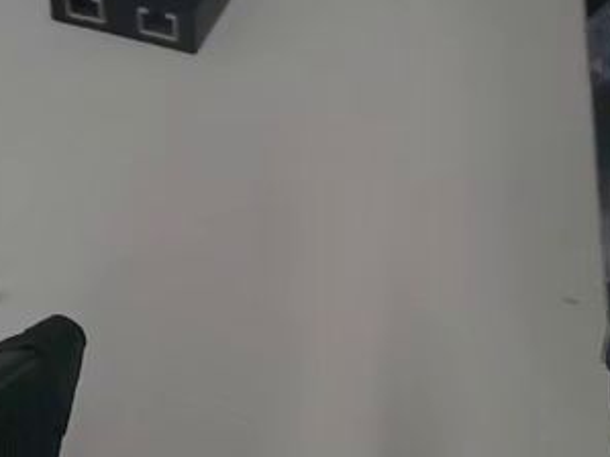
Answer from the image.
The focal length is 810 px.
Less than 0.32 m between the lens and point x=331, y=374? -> Yes
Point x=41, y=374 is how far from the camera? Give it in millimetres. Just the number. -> 86
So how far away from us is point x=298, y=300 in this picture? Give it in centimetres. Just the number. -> 21.1
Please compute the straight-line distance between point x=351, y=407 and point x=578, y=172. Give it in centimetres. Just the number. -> 12.2
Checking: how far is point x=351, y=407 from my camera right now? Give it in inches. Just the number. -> 7.6
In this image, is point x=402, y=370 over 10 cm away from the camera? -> Yes
